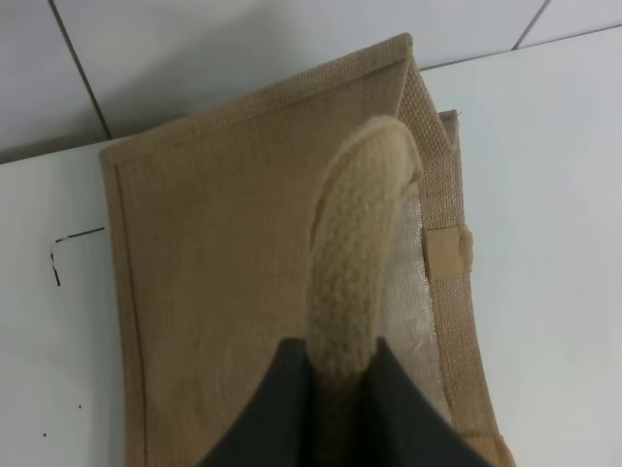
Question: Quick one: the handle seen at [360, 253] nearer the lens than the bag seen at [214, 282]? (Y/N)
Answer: Y

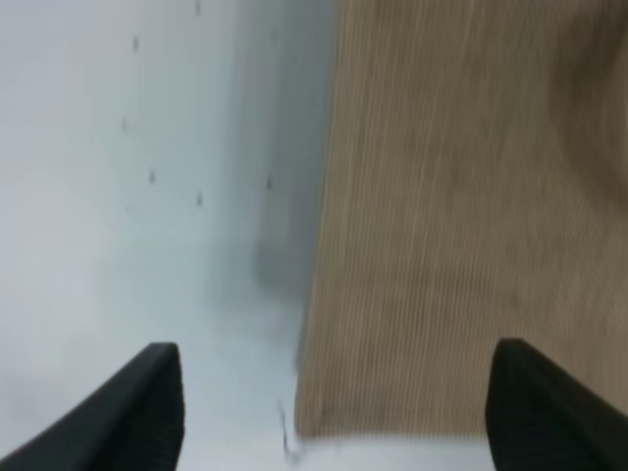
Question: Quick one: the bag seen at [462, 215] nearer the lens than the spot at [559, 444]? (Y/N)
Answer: N

